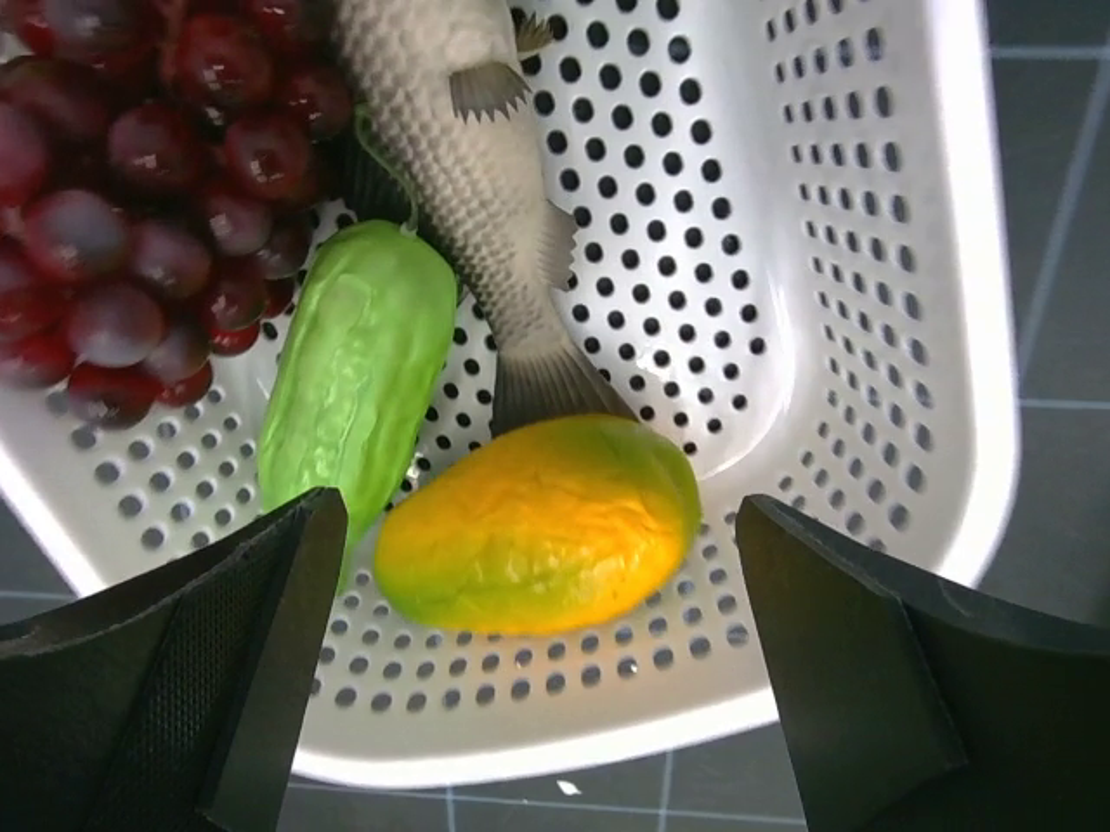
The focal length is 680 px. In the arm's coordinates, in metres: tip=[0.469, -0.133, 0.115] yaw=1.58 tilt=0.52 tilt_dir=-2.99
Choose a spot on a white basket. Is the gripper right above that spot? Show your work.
White basket: at (972, 347)
Where the gripper would land: (564, 386)
Offset right in the picture ≈ 0.089 m
Offset up in the picture ≈ 0.034 m
Picture right, in the arm's axes = (cos(yaw), sin(yaw)) = (cos(1.58), sin(1.58)) = (-0.009, 1.000)
Picture up, in the arm's axes = (-sin(yaw), cos(yaw)) = (-1.000, -0.009)
Move = offset right × picture right + offset up × picture up = 0.089 × (-0.009, 1.000) + 0.034 × (-1.000, -0.009) = (-0.035, 0.089) m
Goal = tip + move = (0.469, -0.133) + (-0.035, 0.089) = (0.434, -0.044) m
Length of the move = √((-0.035)² + 0.089²) = 0.096 m
Lined up (within 0.02 m)? 0.096 ≥ 0.02, so no
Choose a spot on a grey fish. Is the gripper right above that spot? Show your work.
Grey fish: at (460, 158)
Where the gripper would land: (564, 386)
Offset right in the picture ≈ -0.025 m
Offset up in the picture ≈ 0.071 m
Picture right, in the arm's axes = (cos(yaw), sin(yaw)) = (cos(1.58), sin(1.58)) = (-0.009, 1.000)
Picture up, in the arm's axes = (-sin(yaw), cos(yaw)) = (-1.000, -0.009)
Move = offset right × picture right + offset up × picture up = -0.025 × (-0.009, 1.000) + 0.071 × (-1.000, -0.009) = (-0.071, -0.026) m
Goal = tip + move = (0.469, -0.133) + (-0.071, -0.026) = (0.398, -0.159) m
Length of the move = √((-0.071)² + (-0.026)²) = 0.076 m
Lined up (within 0.02 m)? 0.076 ≥ 0.02, so no
